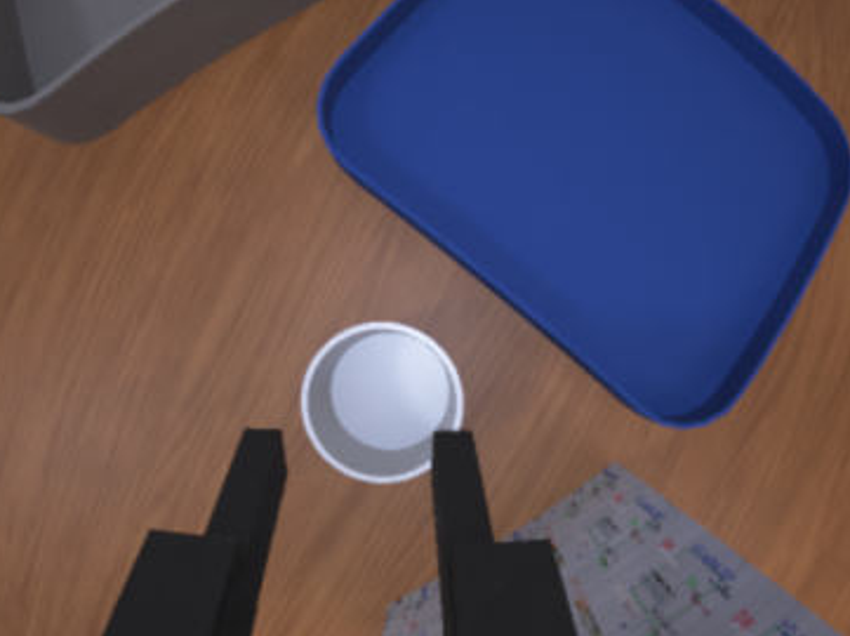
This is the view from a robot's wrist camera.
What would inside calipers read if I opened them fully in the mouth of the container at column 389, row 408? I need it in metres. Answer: 0.063
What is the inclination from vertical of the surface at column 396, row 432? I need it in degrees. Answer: 90
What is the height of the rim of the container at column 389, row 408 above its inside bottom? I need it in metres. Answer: 0.041
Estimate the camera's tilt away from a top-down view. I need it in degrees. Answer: 1
